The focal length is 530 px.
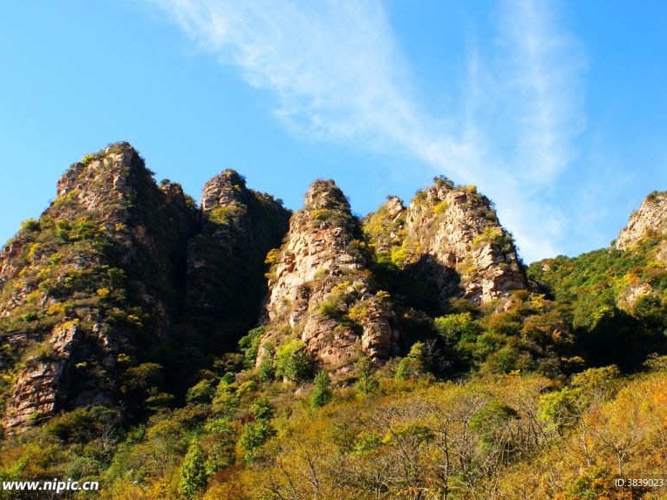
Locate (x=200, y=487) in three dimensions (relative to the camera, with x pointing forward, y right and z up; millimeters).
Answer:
(25553, -6294, -11337)

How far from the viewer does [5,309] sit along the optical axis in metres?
51.3

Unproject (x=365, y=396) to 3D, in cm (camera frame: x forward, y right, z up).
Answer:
(3540, 219, -987)

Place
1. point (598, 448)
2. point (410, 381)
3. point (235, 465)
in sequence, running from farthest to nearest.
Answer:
point (410, 381), point (235, 465), point (598, 448)

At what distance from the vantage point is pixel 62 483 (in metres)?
31.4

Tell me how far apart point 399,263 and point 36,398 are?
4084 centimetres

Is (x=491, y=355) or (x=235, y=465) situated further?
(x=491, y=355)

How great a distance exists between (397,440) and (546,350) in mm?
22358

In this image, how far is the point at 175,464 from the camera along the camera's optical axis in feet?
100

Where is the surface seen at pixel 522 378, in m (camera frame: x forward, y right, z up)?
(35.58, 12.99, -8.83)

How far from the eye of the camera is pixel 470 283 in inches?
2052

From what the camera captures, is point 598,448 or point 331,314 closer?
point 598,448

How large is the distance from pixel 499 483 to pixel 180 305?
4835 cm

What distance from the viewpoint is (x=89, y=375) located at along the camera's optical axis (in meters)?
43.0

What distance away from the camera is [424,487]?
21023mm

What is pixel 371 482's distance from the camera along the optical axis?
21.7 meters

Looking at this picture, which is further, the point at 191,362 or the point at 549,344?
the point at 191,362

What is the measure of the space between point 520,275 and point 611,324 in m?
9.60

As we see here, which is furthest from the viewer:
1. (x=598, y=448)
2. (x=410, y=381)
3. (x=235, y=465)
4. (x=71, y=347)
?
(x=71, y=347)

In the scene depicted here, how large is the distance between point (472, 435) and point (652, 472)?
24.2 ft

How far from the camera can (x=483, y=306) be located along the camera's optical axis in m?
49.0

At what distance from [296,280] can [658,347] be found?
115 feet

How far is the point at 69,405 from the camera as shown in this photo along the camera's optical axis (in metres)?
41.0
